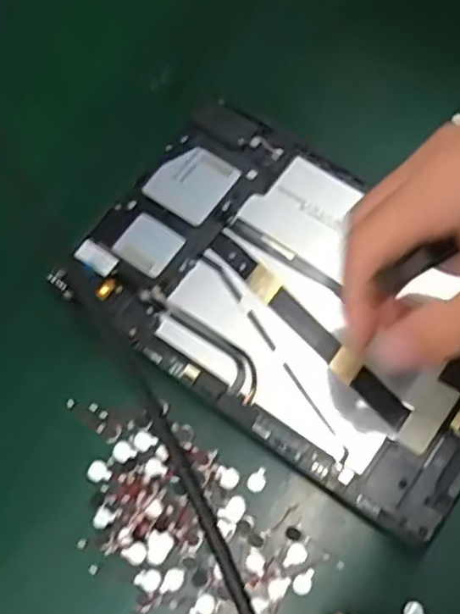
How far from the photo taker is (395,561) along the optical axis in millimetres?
317

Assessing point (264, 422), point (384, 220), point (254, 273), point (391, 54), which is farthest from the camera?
point (391, 54)

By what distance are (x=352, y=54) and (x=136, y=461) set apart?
69.8 cm

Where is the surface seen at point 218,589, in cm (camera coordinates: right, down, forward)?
(-0.5, 14.1, 32.2)

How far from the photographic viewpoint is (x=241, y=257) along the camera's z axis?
0.37 m

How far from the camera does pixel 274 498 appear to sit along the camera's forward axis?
13.33 inches

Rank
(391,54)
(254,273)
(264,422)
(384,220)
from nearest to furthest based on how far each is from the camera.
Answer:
(384,220)
(264,422)
(254,273)
(391,54)

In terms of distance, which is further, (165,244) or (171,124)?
(171,124)

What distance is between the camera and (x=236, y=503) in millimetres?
337

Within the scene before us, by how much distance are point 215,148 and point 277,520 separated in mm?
211

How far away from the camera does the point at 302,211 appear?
0.37 m

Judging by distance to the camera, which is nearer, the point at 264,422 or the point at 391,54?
the point at 264,422

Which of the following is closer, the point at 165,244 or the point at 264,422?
the point at 264,422

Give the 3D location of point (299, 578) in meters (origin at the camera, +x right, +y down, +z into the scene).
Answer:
(0.035, 0.137, 0.321)

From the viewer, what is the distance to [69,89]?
88.2 cm

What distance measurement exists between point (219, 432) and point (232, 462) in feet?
0.06

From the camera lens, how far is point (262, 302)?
1.167ft

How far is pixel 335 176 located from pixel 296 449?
157 mm

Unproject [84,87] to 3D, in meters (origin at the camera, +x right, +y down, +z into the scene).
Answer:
(-0.175, -0.268, 0.884)

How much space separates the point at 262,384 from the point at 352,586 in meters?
0.11

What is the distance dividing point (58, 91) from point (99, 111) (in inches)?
2.04

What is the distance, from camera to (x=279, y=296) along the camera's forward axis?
1.168 feet

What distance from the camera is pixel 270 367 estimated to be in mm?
341
